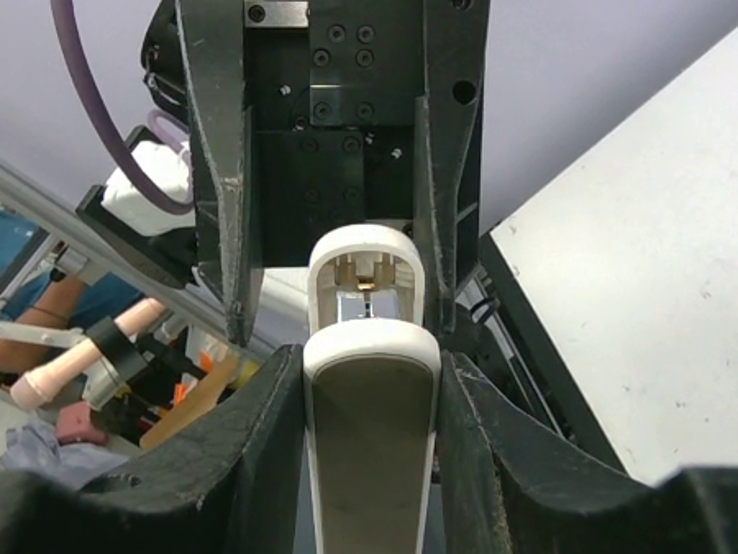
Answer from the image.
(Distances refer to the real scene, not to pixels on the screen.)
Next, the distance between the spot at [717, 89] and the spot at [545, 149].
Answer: About 21.6 centimetres, straight-line.
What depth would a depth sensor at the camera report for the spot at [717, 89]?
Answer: 68.5 centimetres, roughly.
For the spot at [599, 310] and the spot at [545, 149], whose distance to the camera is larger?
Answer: My answer is the spot at [545, 149].
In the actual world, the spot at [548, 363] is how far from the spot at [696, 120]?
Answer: It comes to 30.9 centimetres.
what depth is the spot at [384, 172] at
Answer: Roughly 23.7 centimetres.
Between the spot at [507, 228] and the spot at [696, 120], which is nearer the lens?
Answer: Should be the spot at [696, 120].
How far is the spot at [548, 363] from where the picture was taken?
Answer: 63.8 centimetres, roughly.
